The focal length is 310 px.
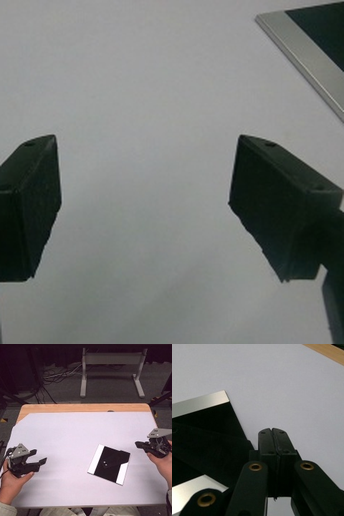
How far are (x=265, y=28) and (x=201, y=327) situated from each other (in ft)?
0.96

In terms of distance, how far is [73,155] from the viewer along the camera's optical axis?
0.21 m

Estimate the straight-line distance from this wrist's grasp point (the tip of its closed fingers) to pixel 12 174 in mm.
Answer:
44

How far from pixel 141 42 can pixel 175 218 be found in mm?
183

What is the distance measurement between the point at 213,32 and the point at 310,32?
97 mm

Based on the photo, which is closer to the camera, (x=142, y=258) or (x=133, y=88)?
(x=142, y=258)

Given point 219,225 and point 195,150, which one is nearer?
point 219,225

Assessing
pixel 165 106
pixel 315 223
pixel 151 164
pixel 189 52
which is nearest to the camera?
pixel 315 223

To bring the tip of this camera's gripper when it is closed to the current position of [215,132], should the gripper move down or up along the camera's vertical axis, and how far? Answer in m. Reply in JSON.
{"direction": "up", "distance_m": 0.025}

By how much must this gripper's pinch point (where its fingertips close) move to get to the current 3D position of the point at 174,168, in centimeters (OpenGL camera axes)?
(1.2, -0.2, -10.9)

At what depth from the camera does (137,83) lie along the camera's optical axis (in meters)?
0.26

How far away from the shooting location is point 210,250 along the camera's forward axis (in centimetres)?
18.8

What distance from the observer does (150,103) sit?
0.814ft

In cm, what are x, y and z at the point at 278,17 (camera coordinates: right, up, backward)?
(11.0, 16.2, -34.4)

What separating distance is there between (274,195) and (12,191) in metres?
0.07

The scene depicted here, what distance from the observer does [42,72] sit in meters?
0.25

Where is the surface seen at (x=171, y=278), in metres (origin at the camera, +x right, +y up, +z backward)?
(-0.001, -0.059, -0.175)

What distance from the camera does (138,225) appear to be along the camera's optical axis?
189 mm

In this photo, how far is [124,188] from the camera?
0.20 meters

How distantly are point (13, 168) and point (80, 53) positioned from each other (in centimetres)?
22.4

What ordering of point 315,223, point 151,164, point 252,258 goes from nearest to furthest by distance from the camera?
1. point 315,223
2. point 252,258
3. point 151,164

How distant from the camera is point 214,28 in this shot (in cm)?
32.2

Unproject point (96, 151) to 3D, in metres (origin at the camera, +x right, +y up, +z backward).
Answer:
(-0.053, 0.015, -0.215)

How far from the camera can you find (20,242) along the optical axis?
7.2 cm

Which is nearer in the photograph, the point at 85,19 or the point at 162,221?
the point at 162,221

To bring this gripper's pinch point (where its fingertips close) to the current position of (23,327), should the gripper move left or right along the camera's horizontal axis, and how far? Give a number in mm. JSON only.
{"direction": "left", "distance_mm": 64}

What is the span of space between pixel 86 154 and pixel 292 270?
0.16 m
